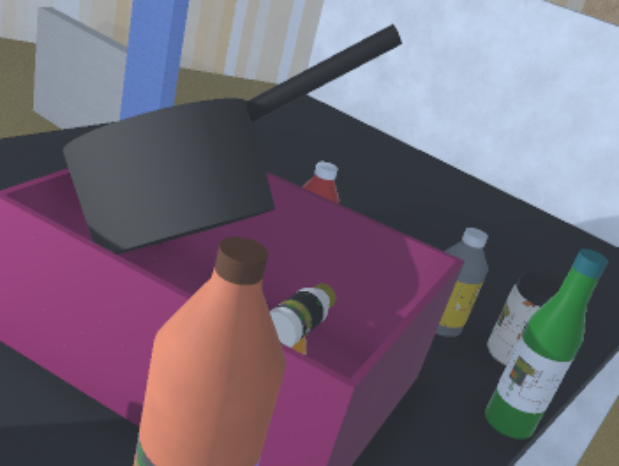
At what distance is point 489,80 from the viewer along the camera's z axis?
5.022 feet

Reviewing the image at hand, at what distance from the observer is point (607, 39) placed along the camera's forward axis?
1.378m

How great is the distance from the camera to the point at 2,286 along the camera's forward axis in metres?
0.752

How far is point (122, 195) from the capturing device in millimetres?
701

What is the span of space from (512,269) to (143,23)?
117.4 cm

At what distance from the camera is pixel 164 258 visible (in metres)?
1.005

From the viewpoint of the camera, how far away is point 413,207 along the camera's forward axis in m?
1.373

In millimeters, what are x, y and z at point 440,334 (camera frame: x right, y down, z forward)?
(178, 139, 1009)

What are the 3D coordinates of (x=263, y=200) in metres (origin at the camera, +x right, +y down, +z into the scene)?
(-0.047, -0.032, 0.755)

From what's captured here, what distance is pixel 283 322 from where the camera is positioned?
2.450 feet

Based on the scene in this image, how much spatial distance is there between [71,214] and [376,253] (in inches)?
13.77

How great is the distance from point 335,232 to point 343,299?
87 millimetres

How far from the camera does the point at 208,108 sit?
71.6cm

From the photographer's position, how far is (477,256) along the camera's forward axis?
3.179 ft

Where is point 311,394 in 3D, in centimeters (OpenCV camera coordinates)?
(0.1, 13.4, 60.6)
